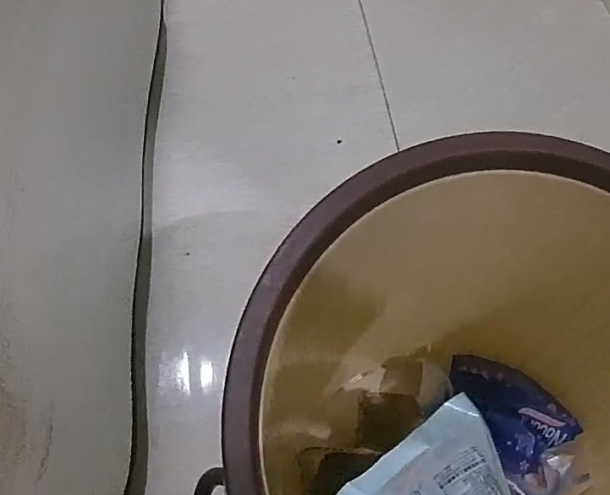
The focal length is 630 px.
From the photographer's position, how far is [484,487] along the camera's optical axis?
353mm

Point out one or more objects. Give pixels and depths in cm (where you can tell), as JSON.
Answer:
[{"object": "dark blue wrapper", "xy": [525, 427], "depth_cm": 39.2}, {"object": "dark cable", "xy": [150, 184]}, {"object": "light blue snack bag", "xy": [436, 481], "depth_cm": 36.4}]

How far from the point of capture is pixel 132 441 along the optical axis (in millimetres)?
428

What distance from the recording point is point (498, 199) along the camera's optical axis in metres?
0.280

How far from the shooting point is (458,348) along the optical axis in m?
0.431

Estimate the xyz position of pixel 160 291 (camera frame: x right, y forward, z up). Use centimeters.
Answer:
(-11.4, 49.6, -3.1)

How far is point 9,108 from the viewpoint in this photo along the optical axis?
268 mm

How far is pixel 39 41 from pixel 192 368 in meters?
0.267

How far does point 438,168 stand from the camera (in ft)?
0.801

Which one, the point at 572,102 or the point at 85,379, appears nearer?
the point at 85,379

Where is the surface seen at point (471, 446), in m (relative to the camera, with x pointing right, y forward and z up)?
(0.104, 0.376, -0.124)

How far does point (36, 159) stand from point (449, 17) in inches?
19.48

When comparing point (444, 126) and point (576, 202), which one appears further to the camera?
point (444, 126)

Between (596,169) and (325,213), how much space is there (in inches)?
5.00

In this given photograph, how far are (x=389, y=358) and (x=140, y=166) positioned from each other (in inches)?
9.81

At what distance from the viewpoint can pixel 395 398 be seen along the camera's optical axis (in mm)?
422

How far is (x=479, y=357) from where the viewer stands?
426 millimetres

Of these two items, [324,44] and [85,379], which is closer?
[85,379]
